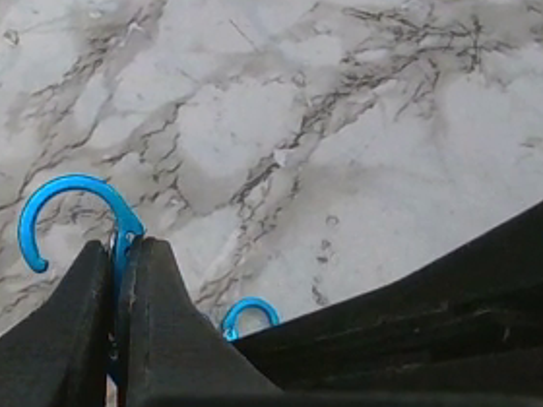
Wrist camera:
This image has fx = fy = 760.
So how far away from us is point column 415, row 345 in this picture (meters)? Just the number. 0.116
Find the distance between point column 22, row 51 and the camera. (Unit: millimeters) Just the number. 326
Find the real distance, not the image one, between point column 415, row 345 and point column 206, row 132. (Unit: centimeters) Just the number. 23.9
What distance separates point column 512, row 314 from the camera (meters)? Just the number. 0.108
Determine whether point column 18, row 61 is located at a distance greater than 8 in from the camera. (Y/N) Y
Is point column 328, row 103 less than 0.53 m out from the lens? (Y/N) Y
